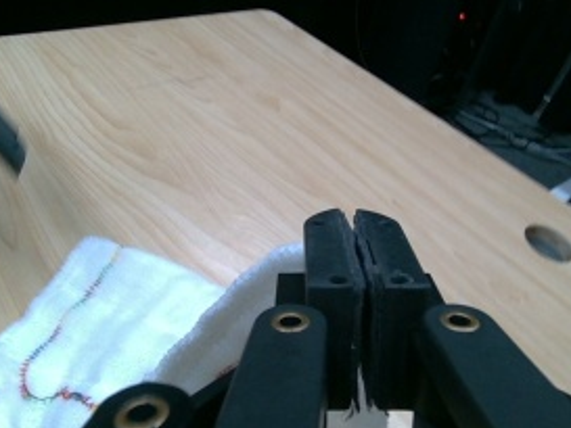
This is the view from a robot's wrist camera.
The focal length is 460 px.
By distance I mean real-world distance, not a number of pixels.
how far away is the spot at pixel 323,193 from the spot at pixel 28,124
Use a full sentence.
The estimated distance from the spot at pixel 323,193 to the spot at pixel 28,124 is 0.275 m.

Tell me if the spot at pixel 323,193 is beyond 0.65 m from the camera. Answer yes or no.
no

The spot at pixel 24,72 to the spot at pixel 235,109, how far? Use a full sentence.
Between the spot at pixel 24,72 and the spot at pixel 235,109, the distance is 0.219 m.

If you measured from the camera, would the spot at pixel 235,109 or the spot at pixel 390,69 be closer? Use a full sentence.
The nearer to the camera, of the spot at pixel 235,109 and the spot at pixel 390,69, is the spot at pixel 235,109.

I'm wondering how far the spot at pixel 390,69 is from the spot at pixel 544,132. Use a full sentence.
Measured point to point, the spot at pixel 544,132 and the spot at pixel 390,69 are 0.859 m apart.

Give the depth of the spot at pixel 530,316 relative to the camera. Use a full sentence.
The camera depth at the spot at pixel 530,316 is 0.351 m.

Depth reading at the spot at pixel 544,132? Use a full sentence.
By my estimate, the spot at pixel 544,132 is 1.974 m from the camera.

